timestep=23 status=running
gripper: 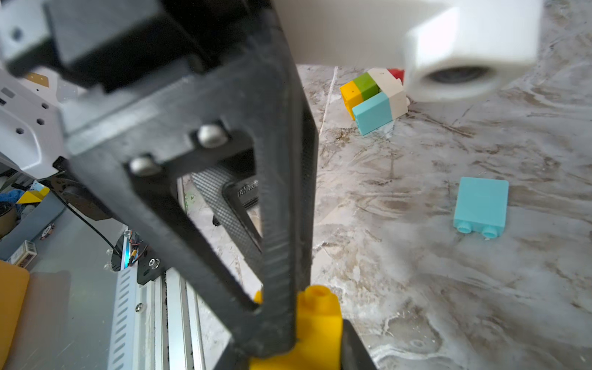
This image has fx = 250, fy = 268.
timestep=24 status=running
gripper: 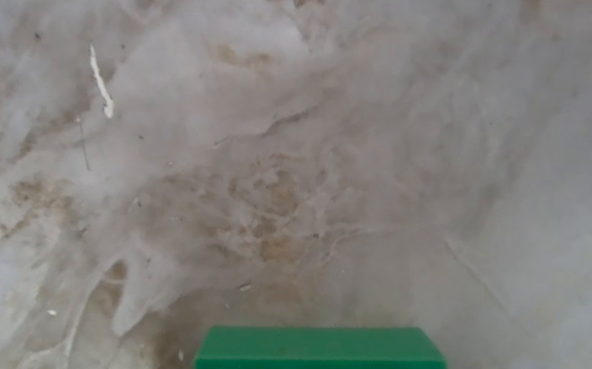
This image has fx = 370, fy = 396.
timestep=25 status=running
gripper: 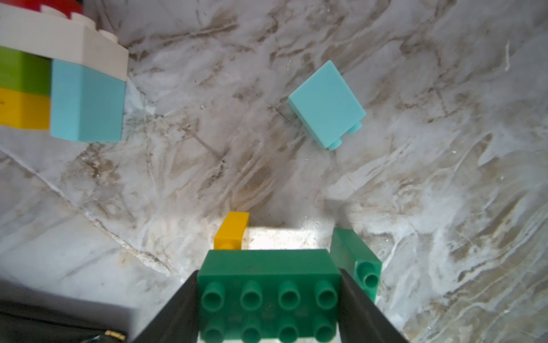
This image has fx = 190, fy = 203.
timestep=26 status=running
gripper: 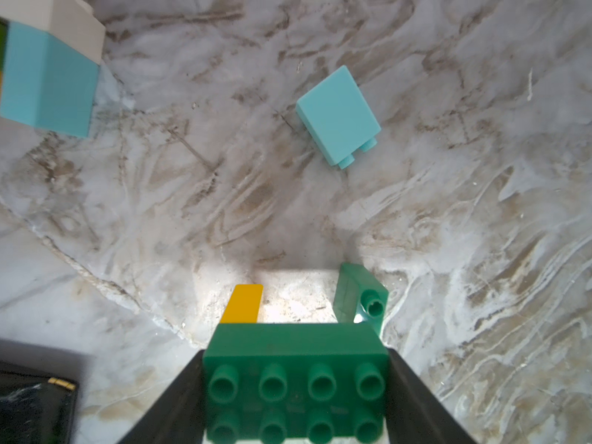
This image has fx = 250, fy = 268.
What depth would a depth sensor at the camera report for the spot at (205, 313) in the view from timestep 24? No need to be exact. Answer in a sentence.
The scene depth at the spot at (205, 313) in the view from timestep 24 is 106 mm.
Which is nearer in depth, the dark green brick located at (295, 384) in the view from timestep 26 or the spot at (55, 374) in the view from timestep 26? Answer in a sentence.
Checking the dark green brick located at (295, 384) in the view from timestep 26 against the spot at (55, 374) in the view from timestep 26, the one with less depth is the dark green brick located at (295, 384) in the view from timestep 26.
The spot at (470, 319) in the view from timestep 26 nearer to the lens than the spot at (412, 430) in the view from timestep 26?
No
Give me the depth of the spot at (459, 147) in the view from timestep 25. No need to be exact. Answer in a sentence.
The z-distance from the camera to the spot at (459, 147) in the view from timestep 25 is 135 mm.
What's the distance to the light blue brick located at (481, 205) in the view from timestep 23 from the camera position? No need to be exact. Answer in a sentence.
The z-distance from the camera to the light blue brick located at (481, 205) in the view from timestep 23 is 193 mm.
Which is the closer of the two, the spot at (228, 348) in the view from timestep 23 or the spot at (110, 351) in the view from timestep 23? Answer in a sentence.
For the spot at (228, 348) in the view from timestep 23 versus the spot at (110, 351) in the view from timestep 23, closer to the camera is the spot at (228, 348) in the view from timestep 23.
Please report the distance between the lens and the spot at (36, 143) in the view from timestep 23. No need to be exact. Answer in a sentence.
The spot at (36, 143) in the view from timestep 23 is at a depth of 251 mm.
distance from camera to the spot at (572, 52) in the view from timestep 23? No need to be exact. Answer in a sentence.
The spot at (572, 52) in the view from timestep 23 has a depth from the camera of 247 mm.
